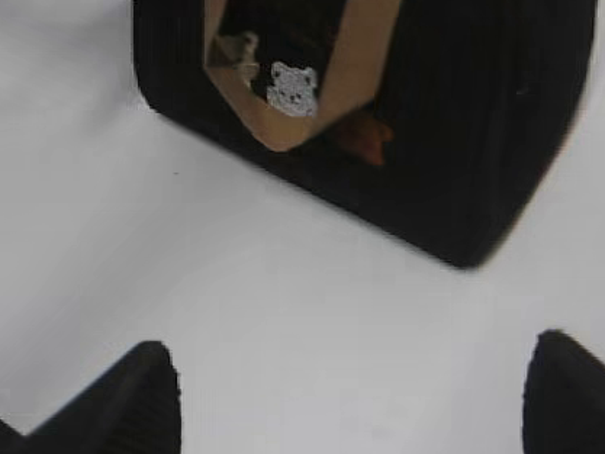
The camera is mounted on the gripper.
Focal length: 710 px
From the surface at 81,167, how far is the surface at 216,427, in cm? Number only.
20.9
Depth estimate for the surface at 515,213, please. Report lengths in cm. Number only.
41.4
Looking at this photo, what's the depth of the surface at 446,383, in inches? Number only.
14.9
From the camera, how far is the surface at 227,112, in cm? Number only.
45.9
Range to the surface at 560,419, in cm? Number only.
10.0
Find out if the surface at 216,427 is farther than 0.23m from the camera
Yep.
